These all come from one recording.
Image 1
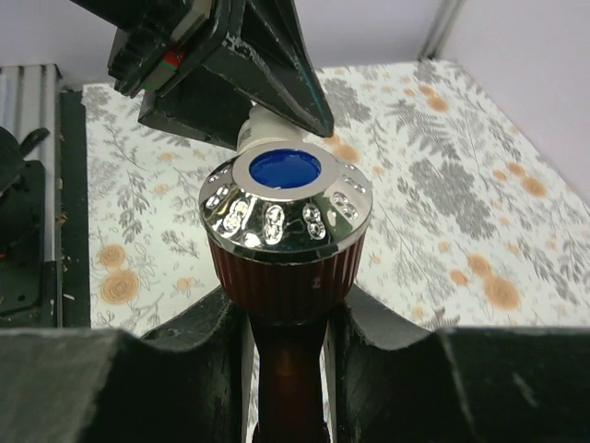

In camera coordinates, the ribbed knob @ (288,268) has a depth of 0.073 metres.
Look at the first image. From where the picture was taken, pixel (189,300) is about 0.388 metres away.
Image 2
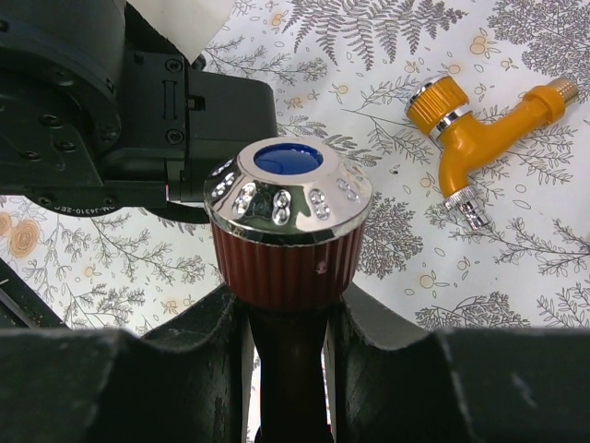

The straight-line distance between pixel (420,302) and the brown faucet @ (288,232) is 0.202 metres.
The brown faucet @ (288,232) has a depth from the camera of 0.069 metres.
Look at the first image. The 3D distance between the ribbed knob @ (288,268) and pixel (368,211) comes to 0.022 metres.
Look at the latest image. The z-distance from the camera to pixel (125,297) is 0.310 metres.
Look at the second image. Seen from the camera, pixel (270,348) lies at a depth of 0.098 metres.
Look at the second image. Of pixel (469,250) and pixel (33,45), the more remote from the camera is pixel (469,250).
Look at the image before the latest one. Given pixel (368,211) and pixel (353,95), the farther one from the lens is pixel (353,95).
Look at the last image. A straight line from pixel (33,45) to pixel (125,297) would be 0.259 metres long.
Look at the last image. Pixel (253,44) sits 0.344 metres from the camera.
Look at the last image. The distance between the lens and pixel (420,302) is 0.245 metres.
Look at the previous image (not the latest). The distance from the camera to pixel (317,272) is 0.076 metres.
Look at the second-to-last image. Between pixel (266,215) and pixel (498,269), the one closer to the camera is pixel (266,215).
